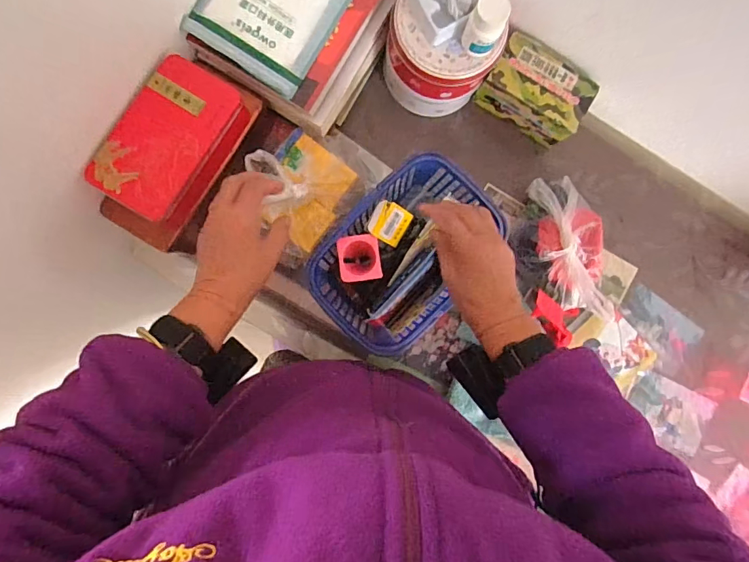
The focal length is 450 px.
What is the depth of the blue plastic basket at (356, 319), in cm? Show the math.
Opposite edges: (335, 325), (476, 184)
Actual span ≈ 24.8 cm
Span in the image = √((476 − 335)² + (325 − 184)²) = 199 px
Distance from the camera = focal length × actual span ÷ span in the image = 450 × 24.8 ÷ 199 = 56.1 cm
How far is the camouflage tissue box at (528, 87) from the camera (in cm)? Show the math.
Opposite edges: (493, 67), (581, 122)
Actual span ≈ 13.8 cm
Span in the image = √((581 − 493)² + (122 − 67)²) = 104 px
Distance from the camera = focal length × actual span ÷ span in the image = 450 × 13.8 ÷ 104 = 59.7 cm
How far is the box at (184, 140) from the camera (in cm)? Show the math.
Opposite edges: (220, 74), (119, 226)
Actual span ≈ 20.3 cm
Span in the image = √((220 − 119)² + (226 − 74)²) = 182 px
Distance from the camera = focal length × actual span ÷ span in the image = 450 × 20.3 ÷ 182 = 50.2 cm
